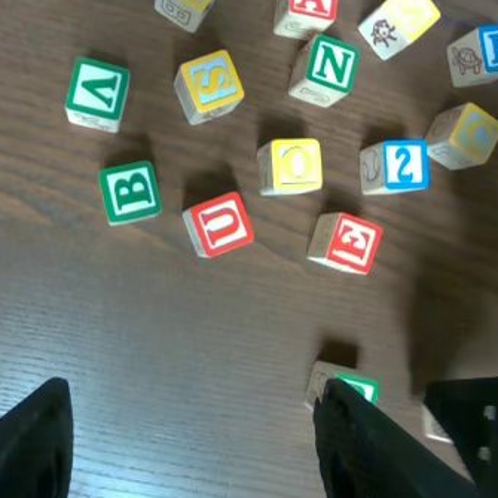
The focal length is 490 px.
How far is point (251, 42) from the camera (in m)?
0.309
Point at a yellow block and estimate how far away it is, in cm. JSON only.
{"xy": [414, 14], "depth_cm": 29.5}
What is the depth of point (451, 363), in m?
0.329
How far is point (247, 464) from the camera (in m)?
0.304
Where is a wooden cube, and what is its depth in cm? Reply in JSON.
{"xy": [95, 97], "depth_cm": 26.3}
